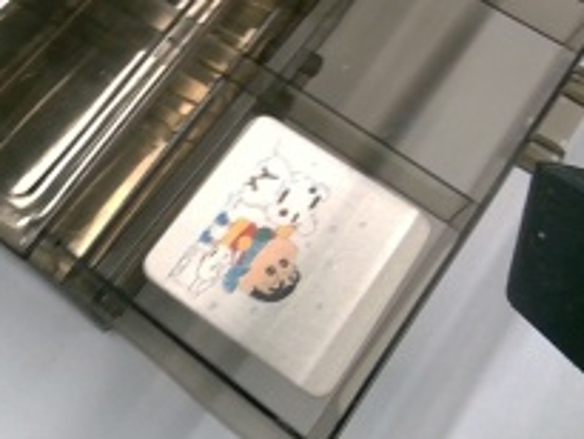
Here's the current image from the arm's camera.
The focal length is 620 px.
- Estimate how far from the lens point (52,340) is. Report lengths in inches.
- Around 8.7 inches.
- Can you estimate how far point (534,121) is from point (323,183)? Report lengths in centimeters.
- Estimated: 5.3 centimeters.
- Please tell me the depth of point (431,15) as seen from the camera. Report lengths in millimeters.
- Point (431,15) sits about 276 millimeters away.
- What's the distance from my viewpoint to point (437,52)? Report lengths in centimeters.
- 26.9 centimeters from the camera.
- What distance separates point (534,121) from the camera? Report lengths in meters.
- I'd estimate 0.164 meters.
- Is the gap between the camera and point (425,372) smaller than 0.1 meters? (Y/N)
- N
